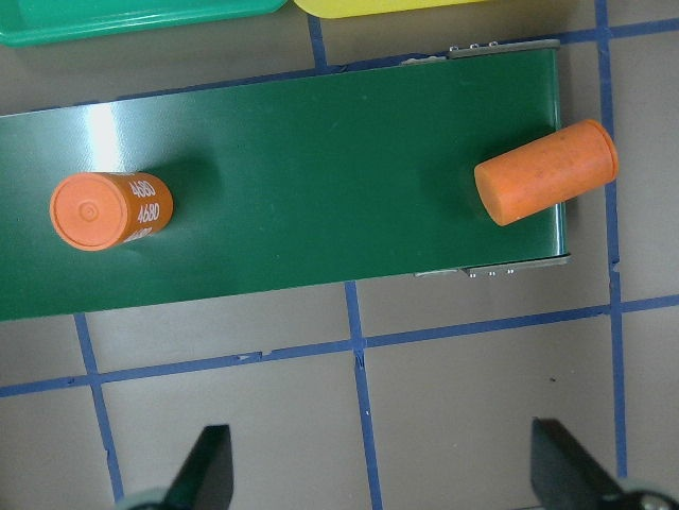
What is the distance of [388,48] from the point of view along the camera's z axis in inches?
16.17

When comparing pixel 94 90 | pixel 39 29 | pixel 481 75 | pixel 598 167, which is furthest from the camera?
pixel 94 90

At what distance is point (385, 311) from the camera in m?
0.448

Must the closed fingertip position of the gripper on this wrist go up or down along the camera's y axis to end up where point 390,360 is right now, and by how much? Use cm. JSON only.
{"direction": "down", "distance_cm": 4.0}

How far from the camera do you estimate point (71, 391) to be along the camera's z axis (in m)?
0.457

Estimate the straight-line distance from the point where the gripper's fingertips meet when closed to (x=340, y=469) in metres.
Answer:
0.347

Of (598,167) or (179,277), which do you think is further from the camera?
(179,277)

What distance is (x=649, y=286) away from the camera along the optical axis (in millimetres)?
446

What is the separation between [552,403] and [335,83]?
13.78 inches

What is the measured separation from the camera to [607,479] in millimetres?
112

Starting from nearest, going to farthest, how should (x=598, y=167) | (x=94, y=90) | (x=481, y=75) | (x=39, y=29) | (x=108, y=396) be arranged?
(x=598, y=167) < (x=481, y=75) < (x=39, y=29) < (x=94, y=90) < (x=108, y=396)

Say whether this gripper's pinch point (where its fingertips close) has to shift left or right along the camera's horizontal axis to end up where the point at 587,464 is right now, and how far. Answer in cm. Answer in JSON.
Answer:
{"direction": "right", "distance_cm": 4.7}

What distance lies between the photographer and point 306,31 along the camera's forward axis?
408 mm

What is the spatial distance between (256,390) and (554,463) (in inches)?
14.34

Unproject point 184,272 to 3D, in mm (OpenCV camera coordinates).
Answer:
(-118, 13, 368)

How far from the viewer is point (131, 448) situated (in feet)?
1.534

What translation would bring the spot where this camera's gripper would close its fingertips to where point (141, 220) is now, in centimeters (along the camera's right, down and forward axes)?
(-13.9, -8.0, 15.3)

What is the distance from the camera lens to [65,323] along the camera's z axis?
0.447 meters

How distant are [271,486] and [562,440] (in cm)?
40.8

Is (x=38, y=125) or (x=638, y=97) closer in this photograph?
(x=38, y=125)

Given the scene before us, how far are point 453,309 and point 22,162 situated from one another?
36.5 cm

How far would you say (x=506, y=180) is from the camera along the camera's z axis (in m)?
0.331

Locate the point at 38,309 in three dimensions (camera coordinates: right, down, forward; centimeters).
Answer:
(-22.8, 4.1, 37.0)

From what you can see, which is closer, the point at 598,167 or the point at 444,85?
the point at 598,167

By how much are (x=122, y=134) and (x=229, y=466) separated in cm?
28.6

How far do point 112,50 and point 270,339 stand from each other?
0.280 m

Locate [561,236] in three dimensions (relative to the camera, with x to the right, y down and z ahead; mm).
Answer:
(164, -14, 368)
